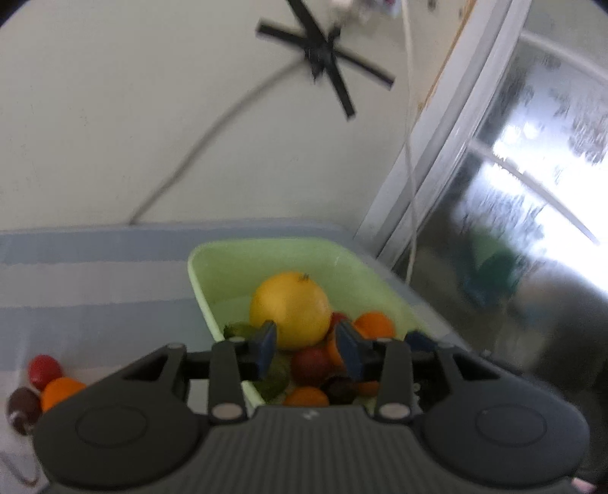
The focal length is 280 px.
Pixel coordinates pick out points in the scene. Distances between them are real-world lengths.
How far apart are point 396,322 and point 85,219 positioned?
1.156 ft

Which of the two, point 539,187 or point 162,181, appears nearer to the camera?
point 162,181

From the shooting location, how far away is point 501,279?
1.350 ft

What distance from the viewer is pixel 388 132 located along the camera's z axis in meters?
0.432

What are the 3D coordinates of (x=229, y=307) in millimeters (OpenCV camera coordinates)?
(-70, 41, 236)

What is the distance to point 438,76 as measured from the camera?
392mm

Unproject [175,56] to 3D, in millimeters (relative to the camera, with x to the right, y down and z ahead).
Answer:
(-131, -198, 197)

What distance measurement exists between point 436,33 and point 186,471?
1.829ft

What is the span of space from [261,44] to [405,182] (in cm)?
34.3

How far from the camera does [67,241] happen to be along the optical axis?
21.7 centimetres

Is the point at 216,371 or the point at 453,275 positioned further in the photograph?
the point at 453,275

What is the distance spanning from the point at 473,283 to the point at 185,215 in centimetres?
48.1

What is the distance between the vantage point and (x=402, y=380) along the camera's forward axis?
76 millimetres

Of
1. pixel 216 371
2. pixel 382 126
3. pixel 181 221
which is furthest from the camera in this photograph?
pixel 382 126

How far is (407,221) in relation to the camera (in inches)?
20.73

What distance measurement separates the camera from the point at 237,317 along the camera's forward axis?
9.11 inches

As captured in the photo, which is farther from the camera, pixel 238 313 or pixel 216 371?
pixel 238 313

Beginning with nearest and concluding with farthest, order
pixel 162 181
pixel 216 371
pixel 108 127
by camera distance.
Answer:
pixel 216 371, pixel 108 127, pixel 162 181

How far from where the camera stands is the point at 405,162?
47.3cm

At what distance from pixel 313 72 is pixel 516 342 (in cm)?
52.9

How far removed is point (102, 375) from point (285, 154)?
1.066ft

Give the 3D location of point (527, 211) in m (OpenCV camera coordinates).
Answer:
(0.358, -0.081, 0.361)

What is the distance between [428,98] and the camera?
0.415m
